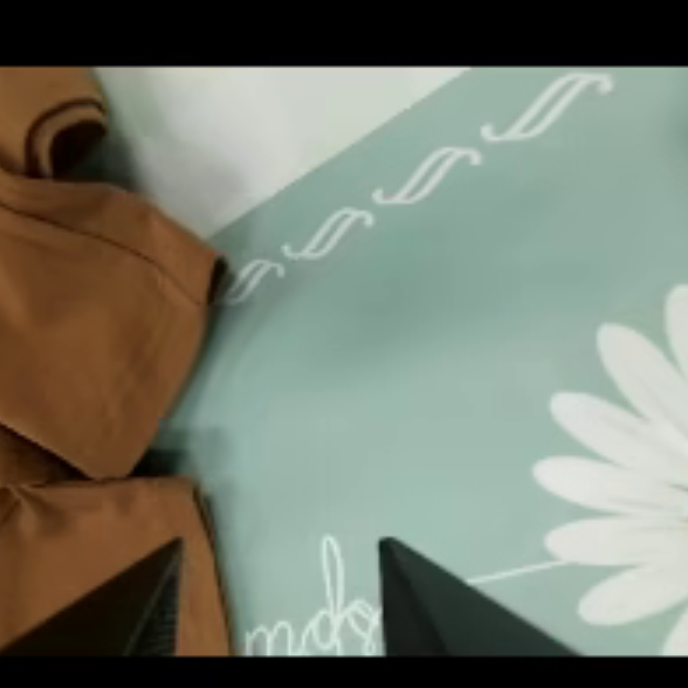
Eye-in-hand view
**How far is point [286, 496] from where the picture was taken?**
About 280 millimetres

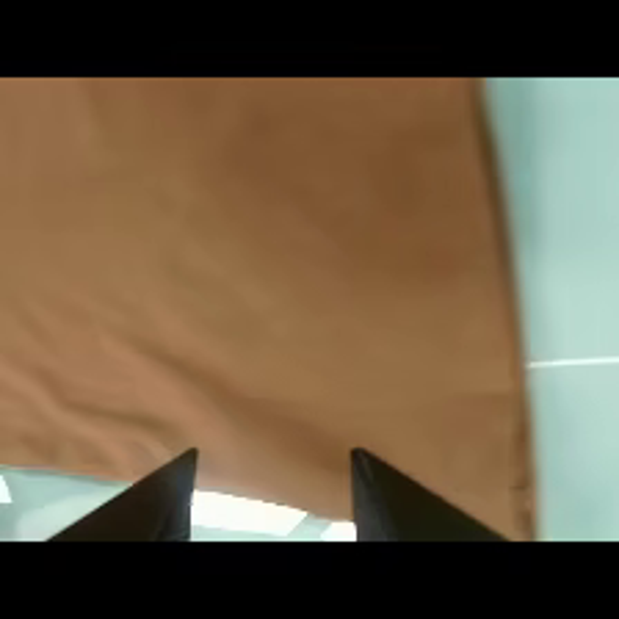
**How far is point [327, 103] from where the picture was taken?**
About 211 millimetres

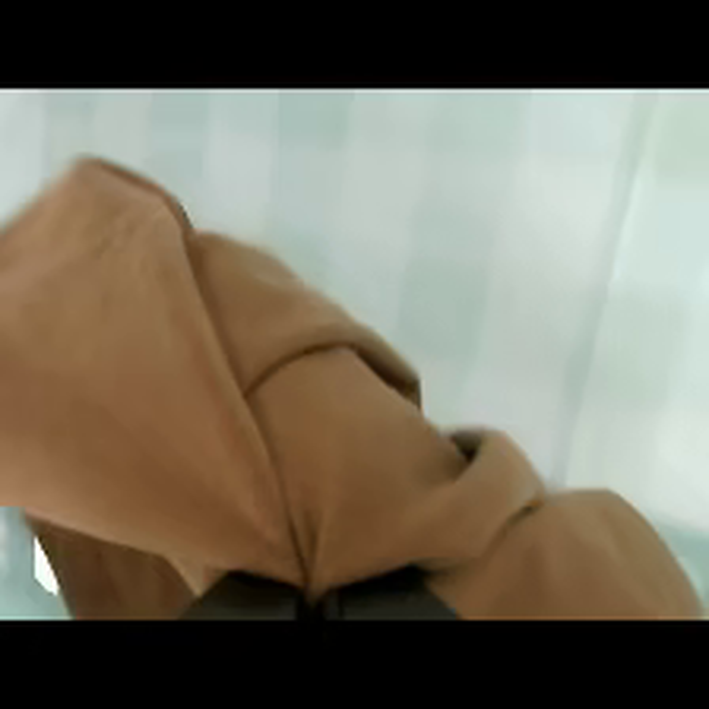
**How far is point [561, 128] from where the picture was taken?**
About 296 millimetres

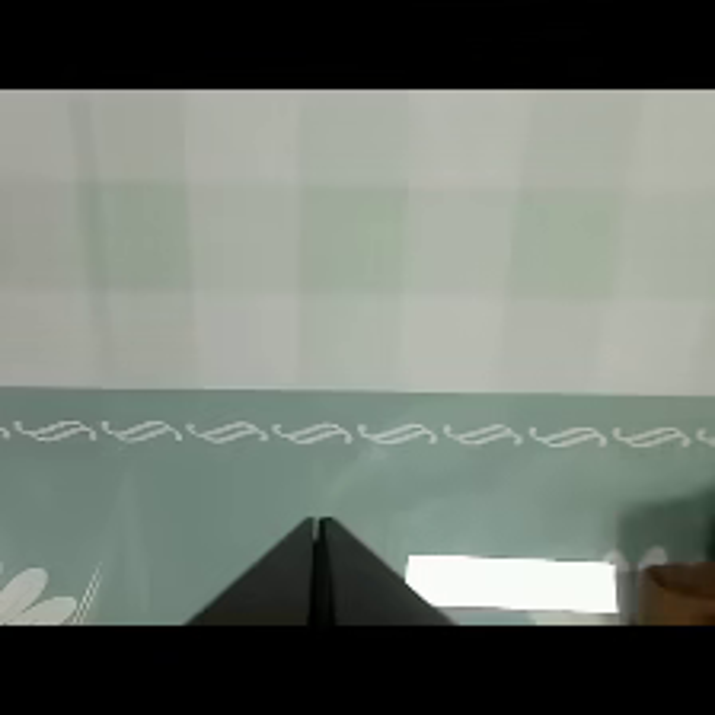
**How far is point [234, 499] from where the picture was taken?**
About 331 millimetres

